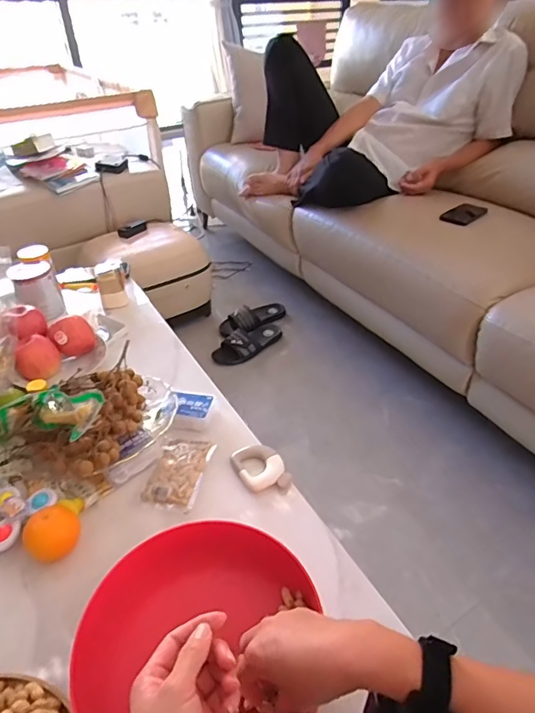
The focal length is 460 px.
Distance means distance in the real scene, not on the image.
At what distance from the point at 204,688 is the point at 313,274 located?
1348 mm

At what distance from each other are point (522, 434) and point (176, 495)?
828 mm

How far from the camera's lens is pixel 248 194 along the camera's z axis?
1.70 m

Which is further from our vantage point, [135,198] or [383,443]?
[135,198]

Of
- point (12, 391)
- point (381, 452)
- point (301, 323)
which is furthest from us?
point (301, 323)

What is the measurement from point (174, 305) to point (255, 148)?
2.720 feet

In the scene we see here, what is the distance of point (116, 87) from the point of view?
8.113ft

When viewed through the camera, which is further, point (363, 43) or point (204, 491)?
point (363, 43)

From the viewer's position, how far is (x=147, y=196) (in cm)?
182.6

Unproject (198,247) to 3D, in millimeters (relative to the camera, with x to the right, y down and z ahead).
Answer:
(-228, -364, 1542)

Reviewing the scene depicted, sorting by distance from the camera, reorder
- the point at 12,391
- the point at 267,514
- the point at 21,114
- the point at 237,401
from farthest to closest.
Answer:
the point at 21,114
the point at 237,401
the point at 12,391
the point at 267,514

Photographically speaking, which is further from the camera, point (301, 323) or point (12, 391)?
point (301, 323)

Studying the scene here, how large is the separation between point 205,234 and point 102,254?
0.89 metres

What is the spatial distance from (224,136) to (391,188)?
2.733 feet

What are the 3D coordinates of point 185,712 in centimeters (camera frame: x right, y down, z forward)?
(-5.8, 25.2, 32.8)

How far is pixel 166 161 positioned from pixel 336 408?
1849 millimetres

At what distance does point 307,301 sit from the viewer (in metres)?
1.75

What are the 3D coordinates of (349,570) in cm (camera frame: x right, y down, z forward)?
(10.2, 26.5, 57.5)

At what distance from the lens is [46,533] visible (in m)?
0.57

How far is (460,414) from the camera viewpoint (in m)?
1.19

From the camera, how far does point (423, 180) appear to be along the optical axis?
57.46 inches

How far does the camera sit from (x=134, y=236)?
5.243 ft

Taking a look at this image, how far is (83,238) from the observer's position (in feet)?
5.62
